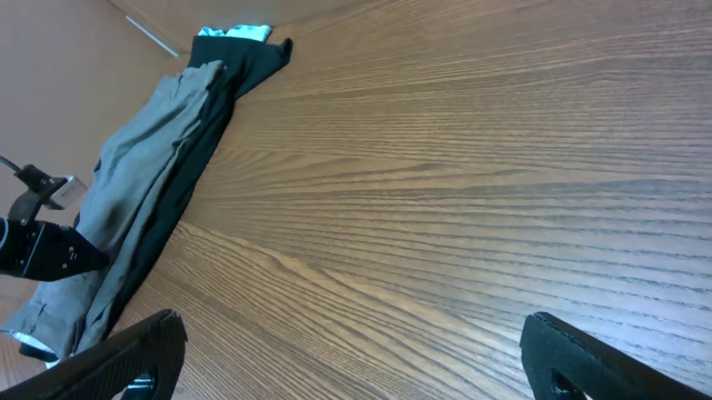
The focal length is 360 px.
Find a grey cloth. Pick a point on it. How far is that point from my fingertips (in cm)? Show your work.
Where the fingertips would meet: pixel (352, 330), depth ≈ 9.5 cm
Grey cloth: pixel (68, 303), depth ≈ 51.0 cm
Forward = object depth - fingertip depth = 51.0 - 9.5 = 41.5 cm
Right of the fingertips ≈ -40.6 cm
Down from the fingertips ≈ 11.6 cm
Straight-line distance = √(forward² + right² + down²) = √(41.5² + (-40.6)² + 11.6²) = 59.2 cm
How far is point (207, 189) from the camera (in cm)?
52.2
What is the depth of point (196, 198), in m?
0.531
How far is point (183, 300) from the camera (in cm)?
43.9
